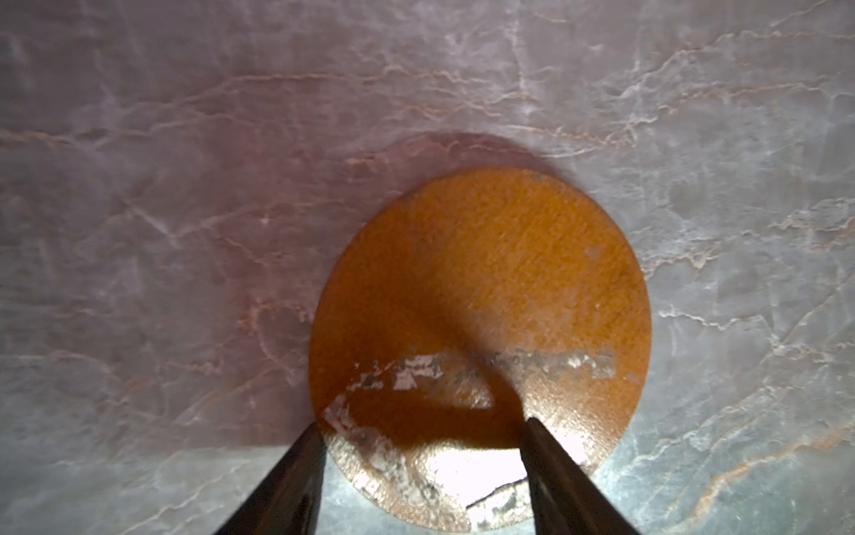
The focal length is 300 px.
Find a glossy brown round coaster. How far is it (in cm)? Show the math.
Pixel: (482, 320)
Endpoints: (330, 452), (626, 242)
Apparent size = √((626 - 330)² + (452 - 242)²) = 363 px
Real size ≈ 11.0 cm
Distance = focal length × real size / apparent size = 300 × 11.0 / 363 = 9.1 cm
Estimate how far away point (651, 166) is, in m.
0.105
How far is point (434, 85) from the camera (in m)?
0.092
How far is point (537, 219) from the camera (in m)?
0.090
